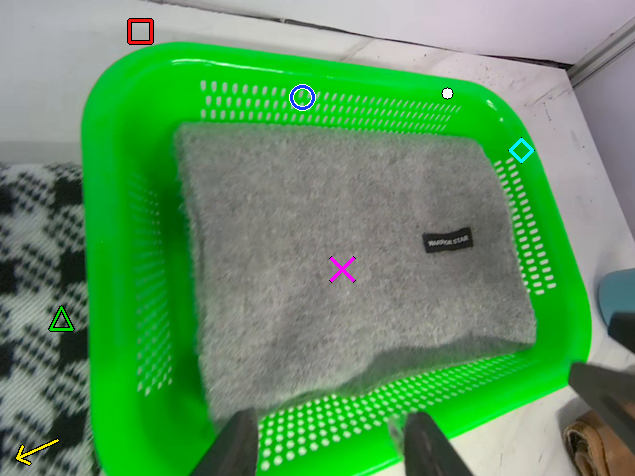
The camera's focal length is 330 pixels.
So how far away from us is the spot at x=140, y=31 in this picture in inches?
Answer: 12.8 inches
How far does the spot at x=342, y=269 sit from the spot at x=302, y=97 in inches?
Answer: 5.1 inches
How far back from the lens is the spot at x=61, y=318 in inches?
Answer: 8.1 inches
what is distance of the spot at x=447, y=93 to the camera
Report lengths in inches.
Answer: 11.6 inches
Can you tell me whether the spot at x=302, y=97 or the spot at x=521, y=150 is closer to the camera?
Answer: The spot at x=302, y=97
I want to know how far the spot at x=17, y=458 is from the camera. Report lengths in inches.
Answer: 7.2 inches
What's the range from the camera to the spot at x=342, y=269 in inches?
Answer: 9.9 inches
